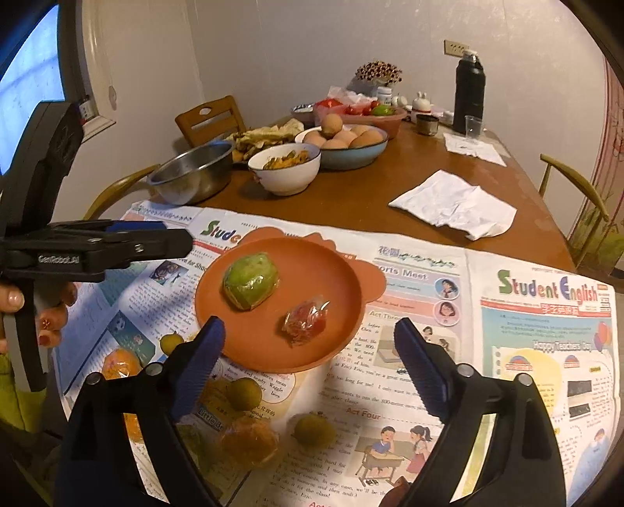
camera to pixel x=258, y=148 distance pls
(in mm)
Around 456 millimeters
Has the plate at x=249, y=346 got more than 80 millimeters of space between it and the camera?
Yes
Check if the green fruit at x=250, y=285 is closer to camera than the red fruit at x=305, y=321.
No
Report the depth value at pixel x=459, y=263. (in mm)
Around 223 millimeters
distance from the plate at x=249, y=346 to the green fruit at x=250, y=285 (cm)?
Around 5.2 centimeters
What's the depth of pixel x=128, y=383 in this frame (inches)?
Around 2.3 inches
